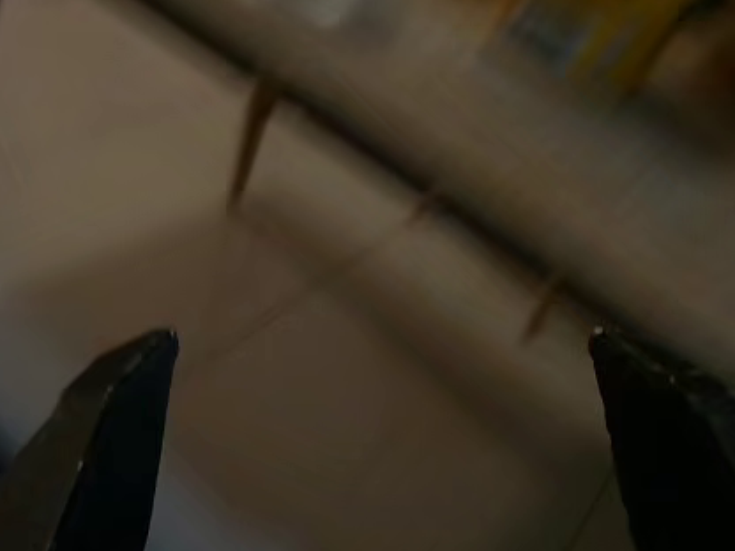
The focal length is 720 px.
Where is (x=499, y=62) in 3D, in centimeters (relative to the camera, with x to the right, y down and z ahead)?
(5.8, -9.4, 31.7)

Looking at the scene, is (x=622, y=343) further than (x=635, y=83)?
No

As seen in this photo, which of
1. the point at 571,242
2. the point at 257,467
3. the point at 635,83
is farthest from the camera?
the point at 257,467

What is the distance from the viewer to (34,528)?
0.068 m

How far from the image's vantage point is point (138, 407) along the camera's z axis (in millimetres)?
85

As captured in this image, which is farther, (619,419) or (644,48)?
(644,48)

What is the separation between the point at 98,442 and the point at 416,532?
84.4cm

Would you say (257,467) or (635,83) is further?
(257,467)

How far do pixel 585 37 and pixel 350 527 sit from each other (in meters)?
0.684

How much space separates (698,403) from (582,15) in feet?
0.869

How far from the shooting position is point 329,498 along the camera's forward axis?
0.856m

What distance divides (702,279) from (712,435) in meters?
0.174

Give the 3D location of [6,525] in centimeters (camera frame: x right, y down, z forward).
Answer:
(-3.4, 2.3, 6.5)

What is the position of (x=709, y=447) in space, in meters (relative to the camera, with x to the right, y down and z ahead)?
(0.036, 0.018, 0.077)

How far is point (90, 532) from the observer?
0.069 m

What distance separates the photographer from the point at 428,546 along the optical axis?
33.83 inches

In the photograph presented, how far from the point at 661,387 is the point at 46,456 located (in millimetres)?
70

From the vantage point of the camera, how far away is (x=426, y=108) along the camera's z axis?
0.877ft

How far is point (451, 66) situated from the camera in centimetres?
29.8

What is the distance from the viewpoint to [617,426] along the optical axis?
102 mm

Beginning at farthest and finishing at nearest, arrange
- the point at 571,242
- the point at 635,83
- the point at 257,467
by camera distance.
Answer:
the point at 257,467 > the point at 635,83 > the point at 571,242

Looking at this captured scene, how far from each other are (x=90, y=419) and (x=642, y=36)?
29.5cm

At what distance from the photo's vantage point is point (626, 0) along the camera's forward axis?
0.297 metres
